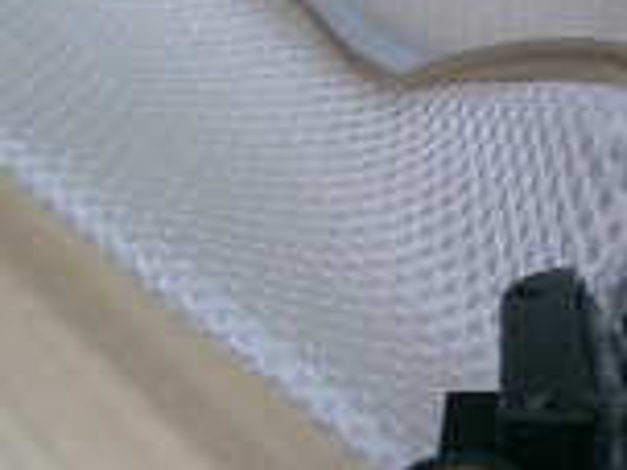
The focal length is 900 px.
Q1. Determine the additional camera distance of the point at (216, 175) over the point at (422, 315). Give it in cm. Reply in plain English.
A1. 4.1 centimetres farther.

Q2. From the camera's viewpoint, is the point at (278, 92) closer in than the point at (538, 187)?
A2. no

Q3. Work out how far the point at (59, 368) is from the point at (142, 96). Give it in cm. Reply in plain English.
A3. Just about 5.7 centimetres.

